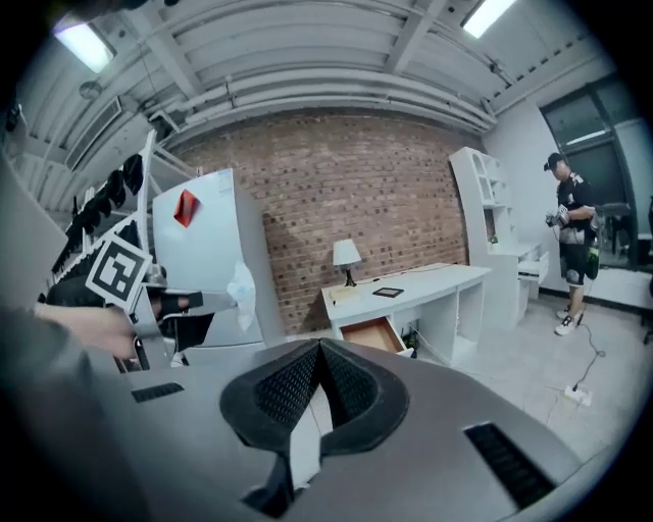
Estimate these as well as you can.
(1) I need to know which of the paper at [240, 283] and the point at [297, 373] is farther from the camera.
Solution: the paper at [240, 283]
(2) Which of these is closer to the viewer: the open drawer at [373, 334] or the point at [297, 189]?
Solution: the open drawer at [373, 334]
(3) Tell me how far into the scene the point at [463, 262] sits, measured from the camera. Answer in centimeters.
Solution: approximately 144.5 centimetres
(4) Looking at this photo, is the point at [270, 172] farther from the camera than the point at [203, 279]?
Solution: yes
